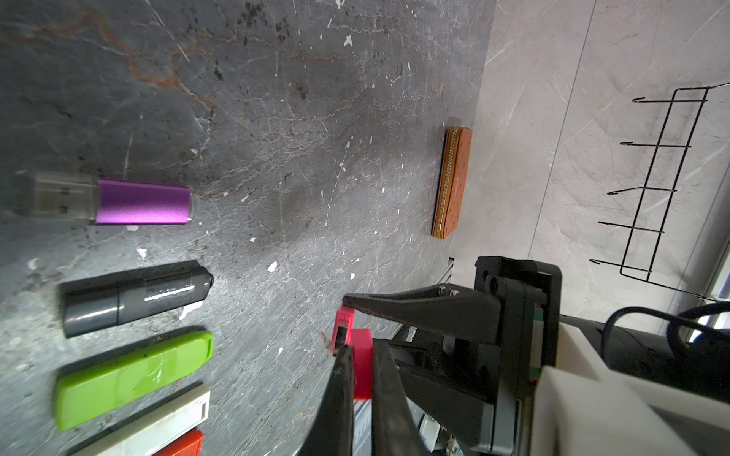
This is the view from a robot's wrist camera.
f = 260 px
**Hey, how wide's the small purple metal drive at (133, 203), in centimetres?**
It measures about 1.6 centimetres.

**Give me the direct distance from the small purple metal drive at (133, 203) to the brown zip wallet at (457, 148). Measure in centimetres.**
About 43.3 centimetres.

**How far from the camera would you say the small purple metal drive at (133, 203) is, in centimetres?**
Somewhere near 10.3 centimetres.

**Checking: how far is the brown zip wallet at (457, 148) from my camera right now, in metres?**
The camera is 0.437 metres from the brown zip wallet at (457, 148).

